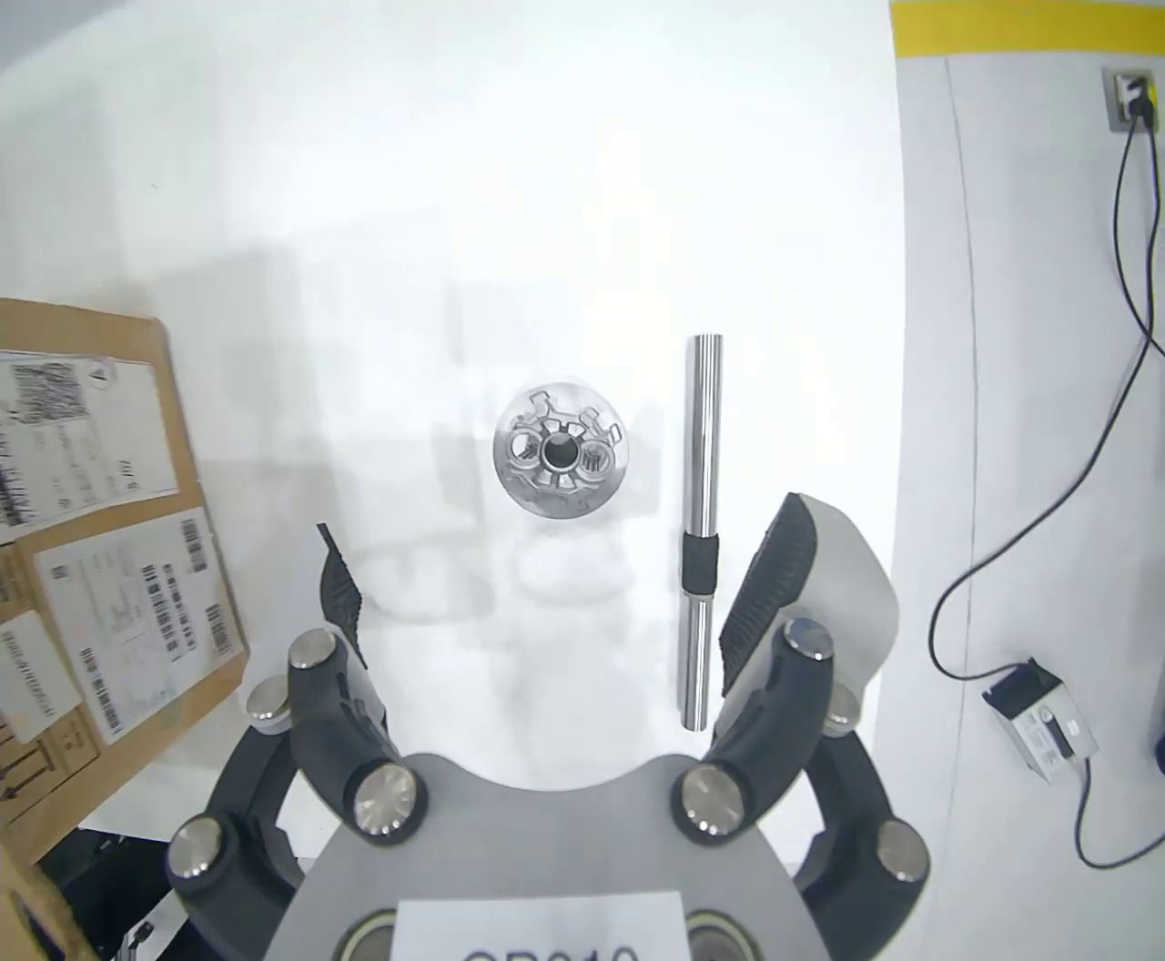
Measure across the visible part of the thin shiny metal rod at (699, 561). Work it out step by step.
Physical span ≈ 23.1 cm
Edge pixels: (694, 730), (706, 334)
Span in pixels = √((706 − 694)² + (730 − 334)²) = 396 px
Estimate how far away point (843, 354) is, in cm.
22.2
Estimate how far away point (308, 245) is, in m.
0.23
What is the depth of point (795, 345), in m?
0.22
